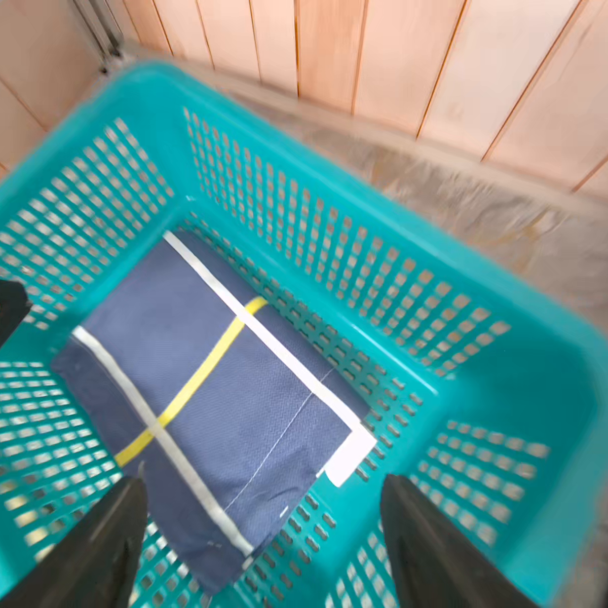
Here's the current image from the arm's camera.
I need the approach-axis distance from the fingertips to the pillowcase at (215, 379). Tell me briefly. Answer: 14.5 centimetres from the fingertips.
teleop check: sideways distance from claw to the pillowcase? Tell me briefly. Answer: Estimate: 4.5 centimetres to the left.
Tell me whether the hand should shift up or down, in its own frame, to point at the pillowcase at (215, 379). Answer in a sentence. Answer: You'd move down.
